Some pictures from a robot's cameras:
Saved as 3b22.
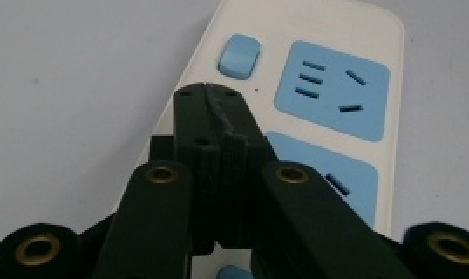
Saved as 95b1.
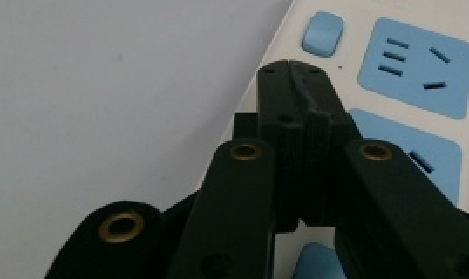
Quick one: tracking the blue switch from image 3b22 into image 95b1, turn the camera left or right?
right
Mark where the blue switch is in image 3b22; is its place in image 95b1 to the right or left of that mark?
right
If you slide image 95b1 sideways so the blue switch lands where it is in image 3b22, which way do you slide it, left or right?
left
